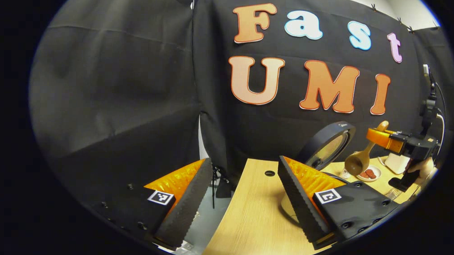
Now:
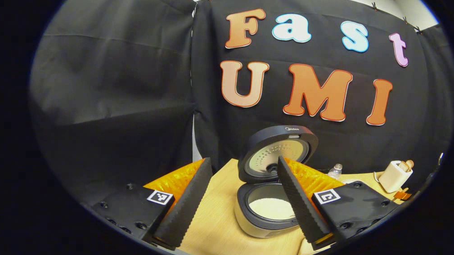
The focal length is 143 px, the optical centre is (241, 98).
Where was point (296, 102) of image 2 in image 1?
[312, 97]
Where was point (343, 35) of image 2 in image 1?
[350, 34]
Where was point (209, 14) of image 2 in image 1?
[210, 6]
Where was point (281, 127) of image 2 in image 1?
[337, 125]
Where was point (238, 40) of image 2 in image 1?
[249, 35]
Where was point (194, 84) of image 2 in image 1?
[198, 82]
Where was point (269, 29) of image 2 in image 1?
[281, 25]
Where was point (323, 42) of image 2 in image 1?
[333, 40]
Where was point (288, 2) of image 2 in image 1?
out of view
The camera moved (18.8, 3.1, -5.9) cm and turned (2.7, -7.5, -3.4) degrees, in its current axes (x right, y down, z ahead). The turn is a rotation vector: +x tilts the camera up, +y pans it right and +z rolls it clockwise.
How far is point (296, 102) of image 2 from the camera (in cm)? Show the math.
Same point in image 1: (312, 97)
Lens distortion: too large to triangulate
Depth ≈ 74.0 cm
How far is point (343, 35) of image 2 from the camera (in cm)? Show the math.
Same point in image 1: (350, 34)
Lens distortion: too large to triangulate
Depth ≈ 60.5 cm
